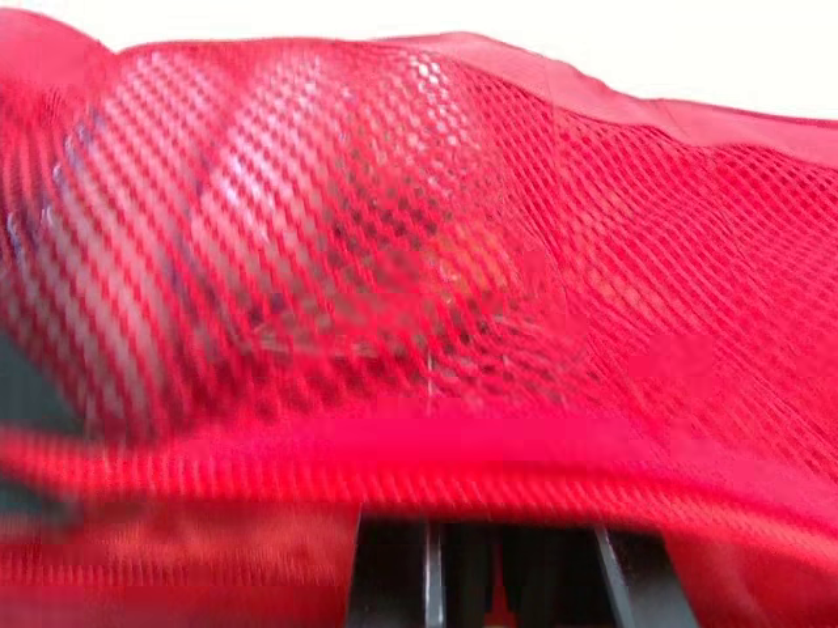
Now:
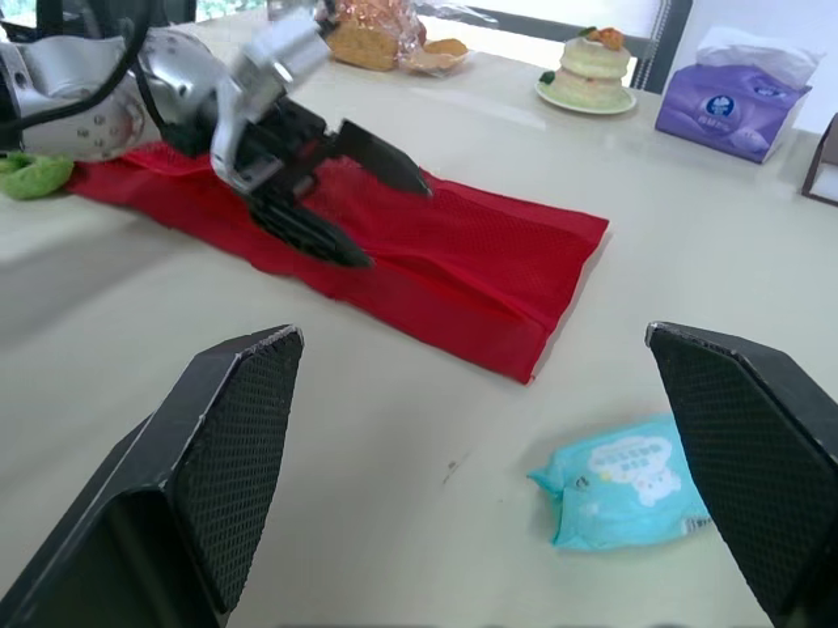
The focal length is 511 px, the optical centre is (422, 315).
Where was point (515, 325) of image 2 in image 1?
out of view
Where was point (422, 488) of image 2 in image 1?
out of view
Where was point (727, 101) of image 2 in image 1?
out of view
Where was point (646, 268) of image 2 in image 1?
out of view
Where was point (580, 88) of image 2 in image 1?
out of view
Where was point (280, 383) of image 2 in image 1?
on the gripper
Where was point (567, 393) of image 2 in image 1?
out of view
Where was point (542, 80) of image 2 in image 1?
out of view
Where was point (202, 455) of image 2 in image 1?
on the gripper
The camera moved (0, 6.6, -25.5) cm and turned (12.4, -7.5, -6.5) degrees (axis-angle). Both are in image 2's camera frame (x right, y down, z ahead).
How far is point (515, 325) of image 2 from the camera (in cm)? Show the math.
Match in image 1: out of view, so can't triangulate
Depth ≈ 30.5 cm
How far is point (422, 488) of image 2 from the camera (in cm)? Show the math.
Match in image 1: out of view, so can't triangulate
Depth ≈ 23.3 cm
